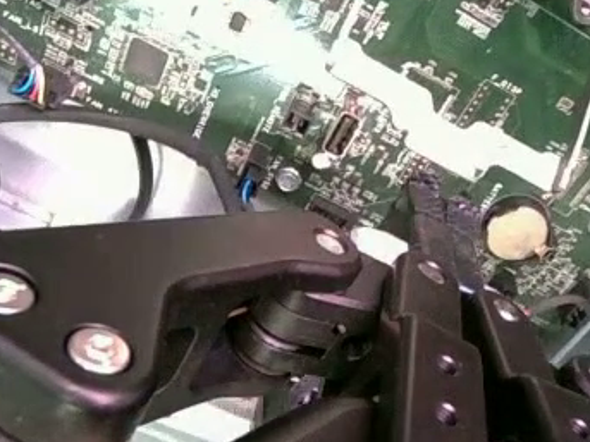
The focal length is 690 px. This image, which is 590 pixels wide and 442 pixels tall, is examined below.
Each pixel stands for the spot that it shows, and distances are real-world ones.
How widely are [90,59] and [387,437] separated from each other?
0.165 meters

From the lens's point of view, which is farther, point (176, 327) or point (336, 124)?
point (336, 124)

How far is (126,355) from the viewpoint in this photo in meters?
0.073

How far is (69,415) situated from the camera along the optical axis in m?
0.067

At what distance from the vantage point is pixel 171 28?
199 mm

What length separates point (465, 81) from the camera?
0.195 metres

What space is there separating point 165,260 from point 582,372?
7.4cm

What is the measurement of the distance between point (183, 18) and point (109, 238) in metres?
0.121

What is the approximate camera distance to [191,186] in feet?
0.788

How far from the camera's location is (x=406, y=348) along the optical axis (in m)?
0.090

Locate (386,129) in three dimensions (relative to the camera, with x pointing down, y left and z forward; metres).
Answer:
(-0.027, -0.027, 0.206)

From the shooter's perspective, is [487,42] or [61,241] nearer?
[61,241]

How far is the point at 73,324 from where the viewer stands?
0.244 ft

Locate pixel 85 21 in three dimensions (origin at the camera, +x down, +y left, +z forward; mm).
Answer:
(-55, 58, 202)

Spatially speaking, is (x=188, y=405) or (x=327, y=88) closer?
(x=188, y=405)

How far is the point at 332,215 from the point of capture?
0.222 m
